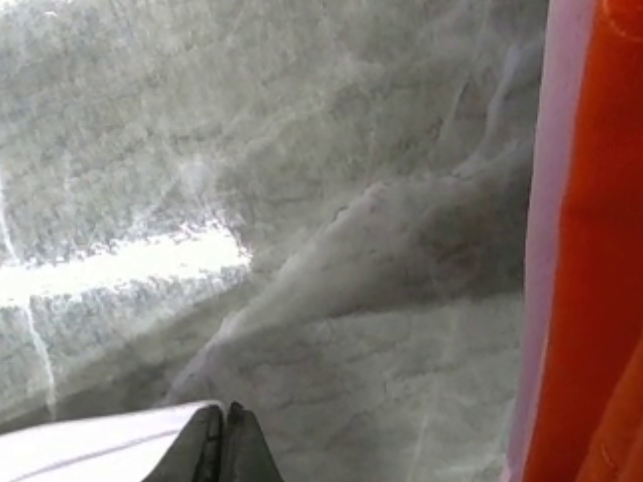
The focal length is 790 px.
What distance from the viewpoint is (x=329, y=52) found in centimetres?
14.2

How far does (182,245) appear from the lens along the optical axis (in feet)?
0.530

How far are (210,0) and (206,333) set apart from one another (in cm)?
6.9

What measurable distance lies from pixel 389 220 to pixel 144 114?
0.051m

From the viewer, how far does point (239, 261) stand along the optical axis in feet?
0.531

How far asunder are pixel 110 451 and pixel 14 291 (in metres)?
0.047

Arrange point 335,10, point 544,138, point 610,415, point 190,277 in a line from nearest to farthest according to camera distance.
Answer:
point 610,415 < point 544,138 < point 335,10 < point 190,277

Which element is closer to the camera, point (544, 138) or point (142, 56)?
point (544, 138)

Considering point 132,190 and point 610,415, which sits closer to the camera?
point 610,415

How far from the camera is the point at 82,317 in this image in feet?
0.562

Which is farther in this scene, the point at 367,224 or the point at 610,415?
the point at 367,224

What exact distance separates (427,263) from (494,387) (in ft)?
0.110

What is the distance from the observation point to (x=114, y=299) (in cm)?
16.8

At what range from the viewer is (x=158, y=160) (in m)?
0.154

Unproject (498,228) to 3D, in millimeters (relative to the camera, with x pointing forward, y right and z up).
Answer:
(154, 33, 2)

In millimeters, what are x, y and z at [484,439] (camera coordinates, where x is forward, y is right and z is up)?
(176, 37, -45)

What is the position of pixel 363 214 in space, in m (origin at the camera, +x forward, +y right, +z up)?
(0.155, 0.008, 0.005)

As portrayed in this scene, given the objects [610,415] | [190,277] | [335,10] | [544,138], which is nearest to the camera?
[610,415]

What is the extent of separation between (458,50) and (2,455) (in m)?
0.146

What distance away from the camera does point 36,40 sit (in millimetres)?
146

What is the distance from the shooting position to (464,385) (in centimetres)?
17.0

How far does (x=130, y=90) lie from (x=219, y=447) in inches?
2.74

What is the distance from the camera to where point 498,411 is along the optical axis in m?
0.172
